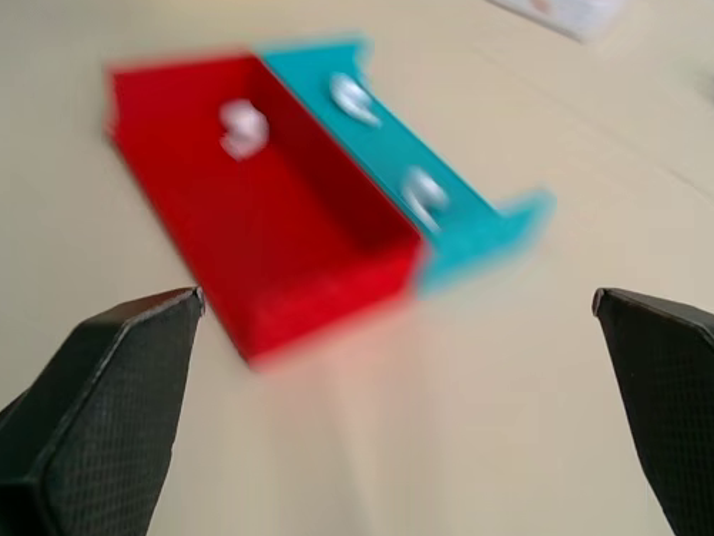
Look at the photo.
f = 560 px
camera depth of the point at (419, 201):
30.1 cm
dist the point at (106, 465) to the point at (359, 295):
16.7 cm
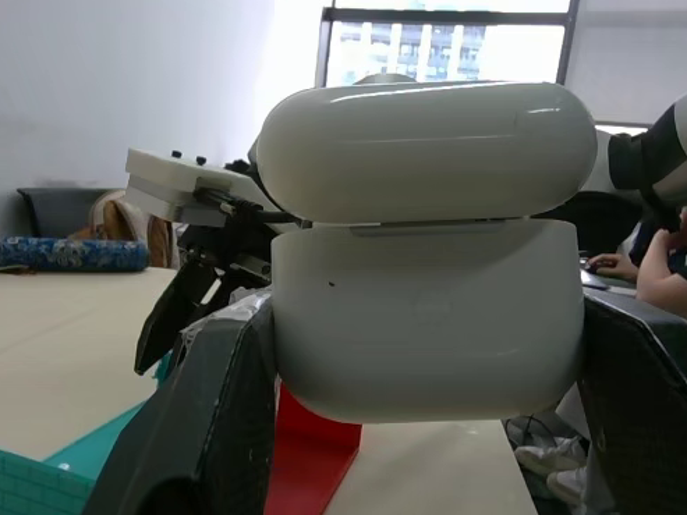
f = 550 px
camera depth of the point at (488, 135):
7.8 cm
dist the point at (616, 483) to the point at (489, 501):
26.6 cm
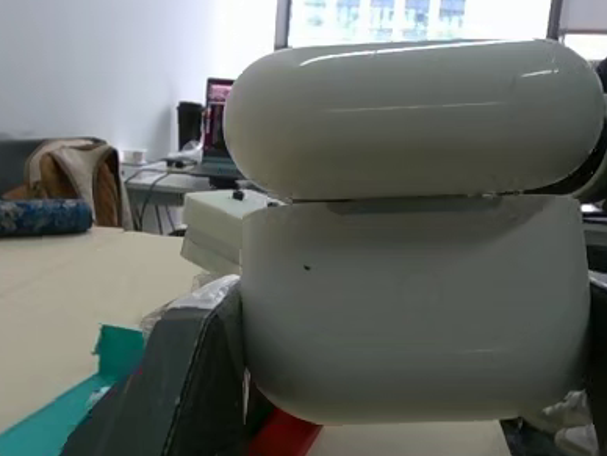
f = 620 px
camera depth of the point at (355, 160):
8.1 cm
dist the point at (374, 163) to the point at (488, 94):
1.7 cm
